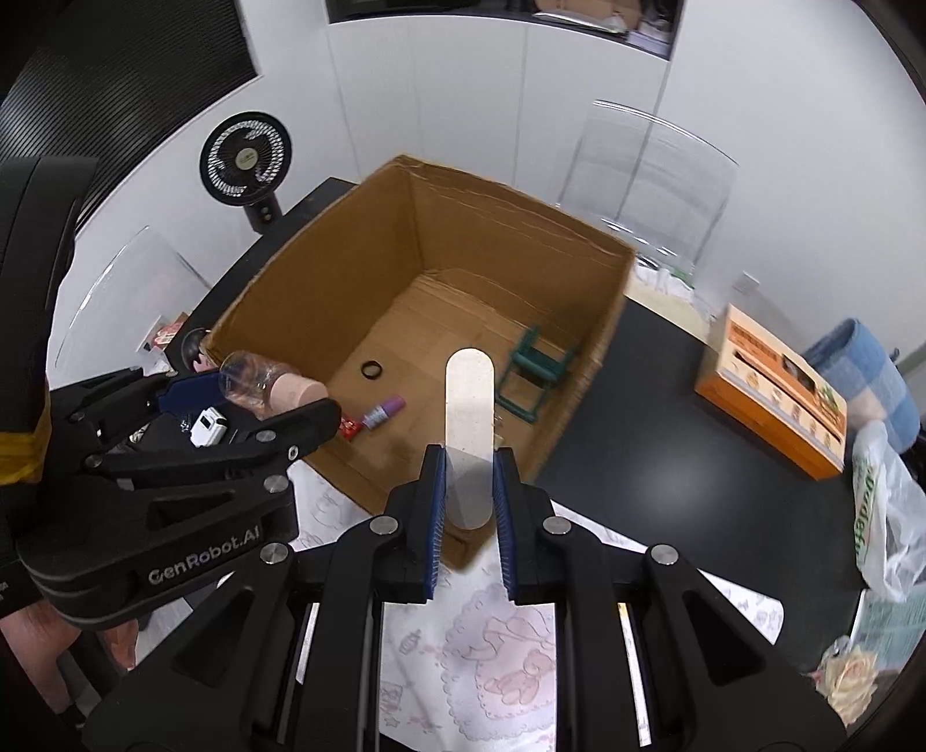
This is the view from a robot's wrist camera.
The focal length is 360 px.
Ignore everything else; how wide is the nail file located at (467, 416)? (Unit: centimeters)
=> 1.7
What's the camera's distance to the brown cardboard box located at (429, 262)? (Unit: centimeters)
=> 50.6
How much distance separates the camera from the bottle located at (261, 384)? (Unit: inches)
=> 5.6
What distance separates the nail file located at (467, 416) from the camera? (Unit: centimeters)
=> 12.7
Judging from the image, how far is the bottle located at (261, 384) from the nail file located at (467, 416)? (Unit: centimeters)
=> 9.4
